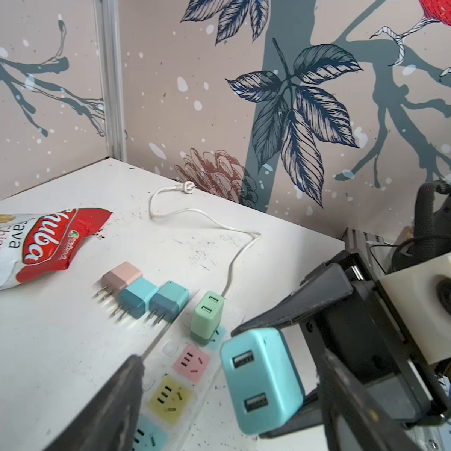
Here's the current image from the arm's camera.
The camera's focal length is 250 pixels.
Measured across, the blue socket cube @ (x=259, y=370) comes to 3.8 centimetres.
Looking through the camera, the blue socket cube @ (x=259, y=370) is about 12.3 centimetres away.
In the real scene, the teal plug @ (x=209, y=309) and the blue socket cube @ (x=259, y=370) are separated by 18.9 centimetres, point to point.
